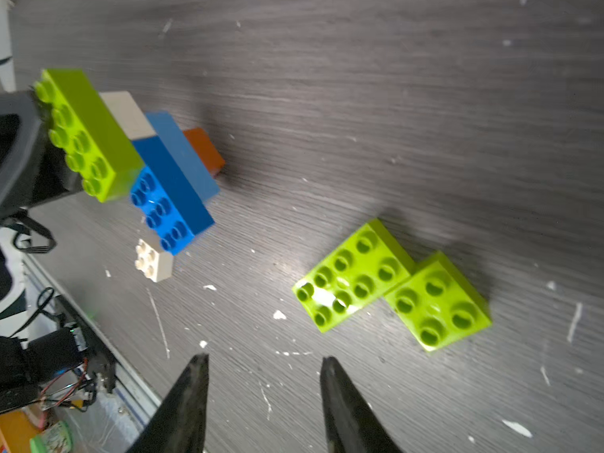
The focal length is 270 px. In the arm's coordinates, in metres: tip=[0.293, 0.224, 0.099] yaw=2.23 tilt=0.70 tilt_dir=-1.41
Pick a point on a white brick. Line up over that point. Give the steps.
White brick: pixel (154, 260)
Where the gripper would land: (356, 301)
Error right in the image ≈ -0.199 m
Error up in the image ≈ -0.015 m (measured parallel to the ground, though from here the point appears above the landing spot)
Image right, in the arm's axes = (cos(yaw), sin(yaw)) = (cos(2.23), sin(2.23)) = (-0.612, 0.790)
Image up, in the arm's axes = (-sin(yaw), cos(yaw)) = (-0.790, -0.612)
Move = error right · image right + error up · image up = -0.199 · (-0.612, 0.790) + (-0.015) · (-0.790, -0.612) = (0.134, -0.148) m
New position = tip + move = (0.293, 0.224) + (0.134, -0.148) = (0.427, 0.076) m
Distance to move = √(0.134² + (-0.148)²) = 0.200 m
Lined up before moving (within 0.02 m)? 0.200 ≥ 0.02, so no
